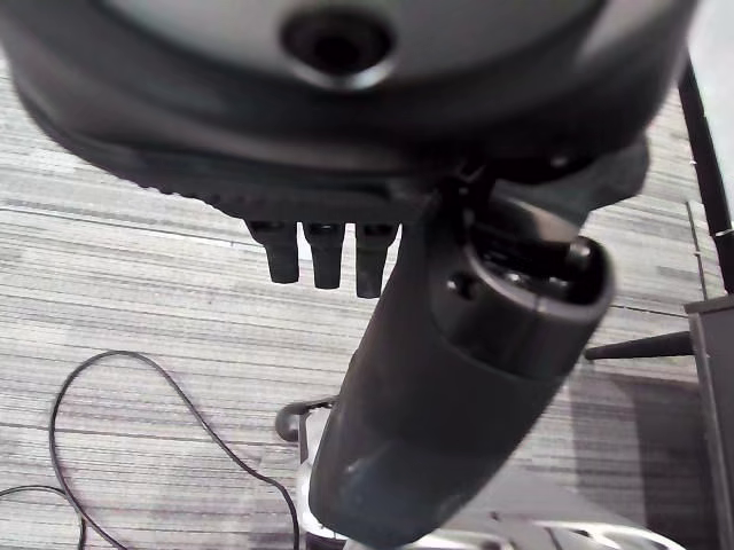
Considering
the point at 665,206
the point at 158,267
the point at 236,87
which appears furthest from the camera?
the point at 665,206

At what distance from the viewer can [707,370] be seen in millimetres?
479

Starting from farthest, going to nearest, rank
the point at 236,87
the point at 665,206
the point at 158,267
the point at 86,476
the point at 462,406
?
1. the point at 665,206
2. the point at 158,267
3. the point at 86,476
4. the point at 462,406
5. the point at 236,87

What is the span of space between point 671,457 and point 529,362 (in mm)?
966

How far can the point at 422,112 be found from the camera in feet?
0.152

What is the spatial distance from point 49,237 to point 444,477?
79.1 centimetres

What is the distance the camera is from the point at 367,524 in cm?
11.3

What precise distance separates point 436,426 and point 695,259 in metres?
1.189

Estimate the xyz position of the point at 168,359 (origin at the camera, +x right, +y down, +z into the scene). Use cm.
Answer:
(-33.9, 11.5, 59.1)

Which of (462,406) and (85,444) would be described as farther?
(85,444)

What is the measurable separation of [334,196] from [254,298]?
0.618 m

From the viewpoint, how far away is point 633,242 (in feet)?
2.893

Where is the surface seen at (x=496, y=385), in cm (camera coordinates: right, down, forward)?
(2.5, 1.8, 6.7)

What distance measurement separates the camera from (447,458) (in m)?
0.081

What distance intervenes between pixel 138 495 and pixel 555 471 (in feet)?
2.386

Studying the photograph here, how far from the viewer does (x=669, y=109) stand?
42.33 inches

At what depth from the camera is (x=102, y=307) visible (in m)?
0.594

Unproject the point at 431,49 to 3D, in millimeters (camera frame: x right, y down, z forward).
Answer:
(8, -30, 42)

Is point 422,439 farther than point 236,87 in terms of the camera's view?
Yes

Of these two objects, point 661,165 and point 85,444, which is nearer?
point 85,444

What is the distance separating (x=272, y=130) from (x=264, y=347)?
61.4 cm

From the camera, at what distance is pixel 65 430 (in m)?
0.536

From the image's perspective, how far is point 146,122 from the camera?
1.94 inches
